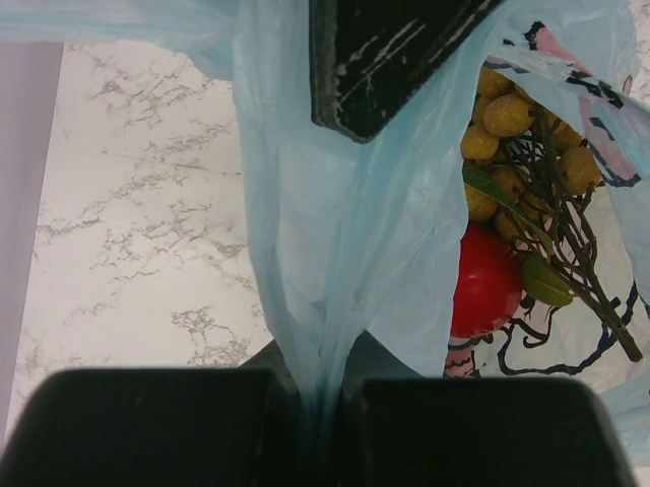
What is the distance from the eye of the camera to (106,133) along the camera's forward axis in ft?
1.427

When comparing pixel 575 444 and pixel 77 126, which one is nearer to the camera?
pixel 575 444

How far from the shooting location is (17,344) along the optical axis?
488 mm

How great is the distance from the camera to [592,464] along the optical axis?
29 mm

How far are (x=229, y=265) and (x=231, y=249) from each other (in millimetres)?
16

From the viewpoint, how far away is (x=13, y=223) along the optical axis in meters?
0.469

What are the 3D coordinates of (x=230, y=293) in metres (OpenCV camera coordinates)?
(-0.096, 0.047, 0.381)

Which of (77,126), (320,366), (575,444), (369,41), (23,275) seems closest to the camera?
(575,444)

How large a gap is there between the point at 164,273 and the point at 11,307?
238 mm

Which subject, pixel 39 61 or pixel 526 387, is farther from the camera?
pixel 39 61

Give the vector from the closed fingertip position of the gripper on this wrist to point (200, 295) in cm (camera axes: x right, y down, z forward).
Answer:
(-12.7, 3.2, 24.3)

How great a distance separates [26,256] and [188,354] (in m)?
0.260

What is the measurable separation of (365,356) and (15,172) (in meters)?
0.541

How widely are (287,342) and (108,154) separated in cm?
43.2

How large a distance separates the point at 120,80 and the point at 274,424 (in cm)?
48.9

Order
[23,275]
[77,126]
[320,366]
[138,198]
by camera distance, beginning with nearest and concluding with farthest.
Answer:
[320,366] < [138,198] < [77,126] < [23,275]

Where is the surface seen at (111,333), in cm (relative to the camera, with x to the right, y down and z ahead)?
(-24.1, 9.7, 43.3)

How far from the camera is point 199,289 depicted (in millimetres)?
393

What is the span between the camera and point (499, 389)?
0.033 metres

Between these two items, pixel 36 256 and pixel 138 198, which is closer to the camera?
pixel 138 198

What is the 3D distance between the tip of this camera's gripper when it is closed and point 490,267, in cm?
12.3

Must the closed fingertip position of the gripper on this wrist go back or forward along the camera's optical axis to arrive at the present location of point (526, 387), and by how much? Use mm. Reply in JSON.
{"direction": "back", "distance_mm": 116}

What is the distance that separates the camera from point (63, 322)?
458 mm

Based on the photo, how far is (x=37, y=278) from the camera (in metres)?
0.473

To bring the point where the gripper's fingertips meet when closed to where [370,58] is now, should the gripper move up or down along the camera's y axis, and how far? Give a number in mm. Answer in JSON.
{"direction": "up", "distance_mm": 46}

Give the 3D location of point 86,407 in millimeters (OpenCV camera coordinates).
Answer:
(-20, 13, 32)

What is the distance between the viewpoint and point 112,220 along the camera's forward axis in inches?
17.01
